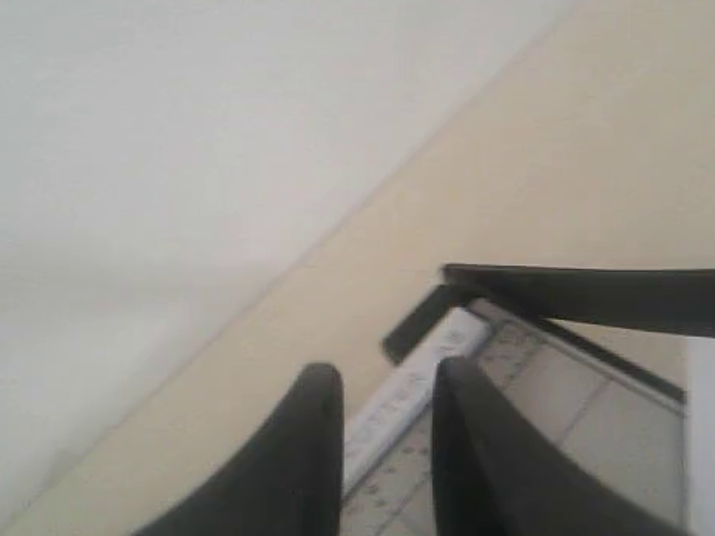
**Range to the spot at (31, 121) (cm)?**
31.7 centimeters

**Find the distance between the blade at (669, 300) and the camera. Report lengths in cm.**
24.6 centimeters

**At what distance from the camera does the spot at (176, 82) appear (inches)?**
13.7 inches

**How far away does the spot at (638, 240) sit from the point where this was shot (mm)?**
378 millimeters

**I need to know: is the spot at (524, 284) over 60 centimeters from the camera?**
No

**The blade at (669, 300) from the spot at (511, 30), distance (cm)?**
28.8 centimeters

